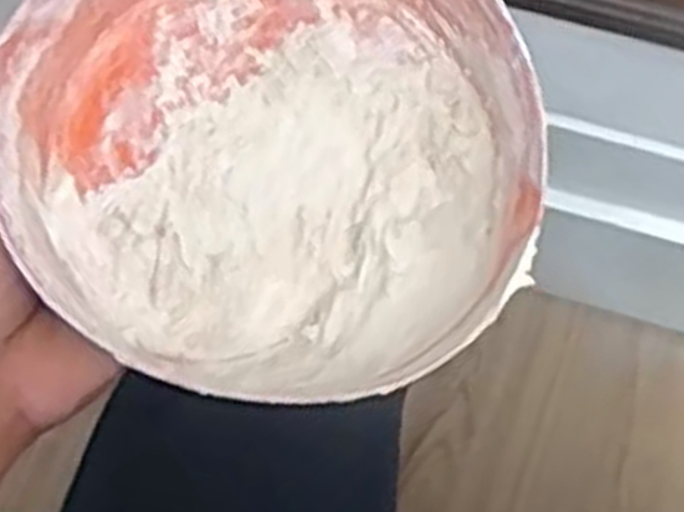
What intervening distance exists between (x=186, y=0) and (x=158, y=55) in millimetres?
28

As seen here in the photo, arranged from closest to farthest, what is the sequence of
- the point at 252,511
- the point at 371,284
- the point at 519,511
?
the point at 371,284 → the point at 252,511 → the point at 519,511

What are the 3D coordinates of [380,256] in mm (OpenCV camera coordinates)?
(16, 0, 483)

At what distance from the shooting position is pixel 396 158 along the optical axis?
0.500m

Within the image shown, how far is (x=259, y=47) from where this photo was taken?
51.3cm

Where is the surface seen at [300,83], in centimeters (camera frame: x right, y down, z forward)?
(-1.8, -7.4, 51.0)

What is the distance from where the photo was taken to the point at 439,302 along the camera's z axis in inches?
18.41

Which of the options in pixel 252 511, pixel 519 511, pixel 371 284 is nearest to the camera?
pixel 371 284

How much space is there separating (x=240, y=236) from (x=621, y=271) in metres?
0.547

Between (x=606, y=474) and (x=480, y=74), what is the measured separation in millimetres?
534

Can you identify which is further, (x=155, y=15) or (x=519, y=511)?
(x=519, y=511)

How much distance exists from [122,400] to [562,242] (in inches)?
16.03

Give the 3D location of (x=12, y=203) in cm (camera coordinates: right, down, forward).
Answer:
(-12.7, -2.0, 46.8)

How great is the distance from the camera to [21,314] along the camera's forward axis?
46.3 cm

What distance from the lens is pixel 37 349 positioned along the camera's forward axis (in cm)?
46.9

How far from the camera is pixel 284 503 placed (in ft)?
2.262

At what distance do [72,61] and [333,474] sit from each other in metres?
0.300

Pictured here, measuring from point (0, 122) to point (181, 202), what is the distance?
76 millimetres

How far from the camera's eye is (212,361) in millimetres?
486

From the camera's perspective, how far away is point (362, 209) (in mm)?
494

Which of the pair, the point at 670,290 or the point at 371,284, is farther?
the point at 670,290

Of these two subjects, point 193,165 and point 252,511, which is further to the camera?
point 252,511

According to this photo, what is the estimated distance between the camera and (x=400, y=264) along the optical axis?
0.480 meters
